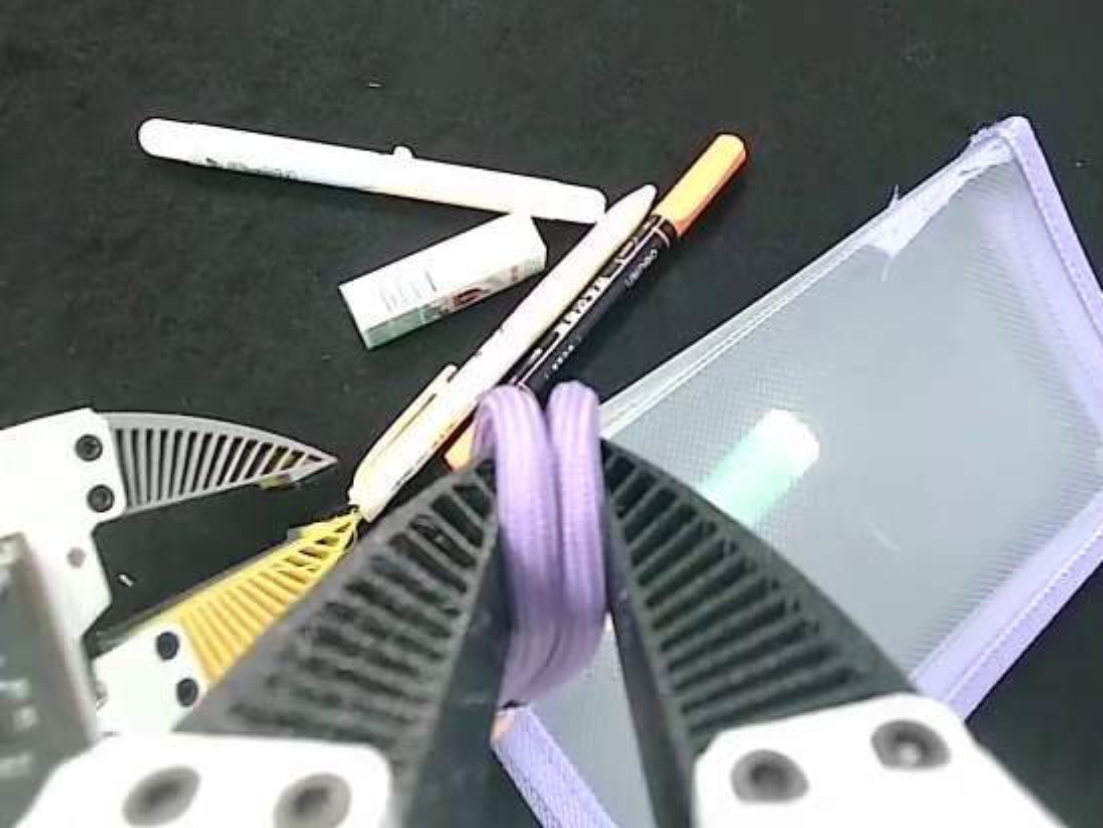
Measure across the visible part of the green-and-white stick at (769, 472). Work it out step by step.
True size ≈ 2.1 cm
Opposite edges: (736, 442), (789, 491)
Apparent size = sqrt((789 - 736)^2 + (491 - 442)^2) = 72 px
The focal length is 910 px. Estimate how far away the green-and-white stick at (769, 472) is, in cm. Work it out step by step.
Distance = focal length * true size / apparent size = 910 * 2.1 / 72 = 26.5 cm
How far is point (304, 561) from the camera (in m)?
0.23
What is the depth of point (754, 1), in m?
0.33
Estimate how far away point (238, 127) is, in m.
0.30
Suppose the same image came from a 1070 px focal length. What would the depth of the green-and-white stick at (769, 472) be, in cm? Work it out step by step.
Distance = focal length * true size / apparent size = 1070 * 2.1 / 72 = 31.2 cm
